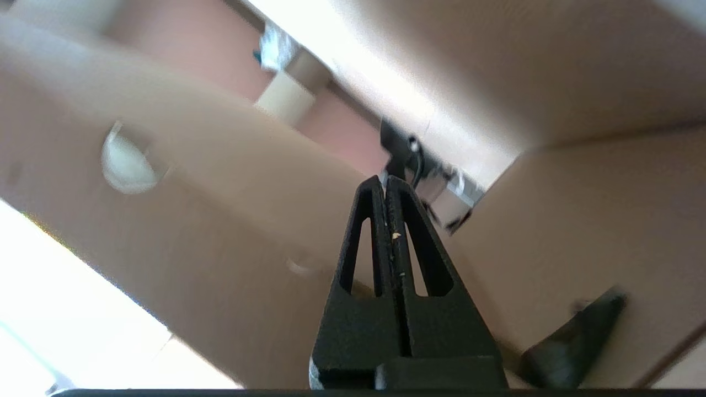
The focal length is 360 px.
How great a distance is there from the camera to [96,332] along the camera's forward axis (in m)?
1.689

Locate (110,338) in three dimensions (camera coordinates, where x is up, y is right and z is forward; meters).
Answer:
(-0.662, -1.170, 1.682)

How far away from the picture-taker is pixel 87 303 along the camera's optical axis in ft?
5.569

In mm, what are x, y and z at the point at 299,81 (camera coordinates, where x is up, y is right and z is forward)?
(407, -189, 1215)

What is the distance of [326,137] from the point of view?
4.814ft

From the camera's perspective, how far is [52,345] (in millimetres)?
1695

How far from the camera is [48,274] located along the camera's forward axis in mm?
1714

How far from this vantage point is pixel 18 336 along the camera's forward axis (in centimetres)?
170.2

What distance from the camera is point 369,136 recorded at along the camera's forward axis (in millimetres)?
1445

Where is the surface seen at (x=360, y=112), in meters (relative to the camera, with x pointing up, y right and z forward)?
(0.356, 0.026, 1.449)

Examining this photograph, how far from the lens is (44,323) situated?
5.585 feet

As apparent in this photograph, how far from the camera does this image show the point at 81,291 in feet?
5.583
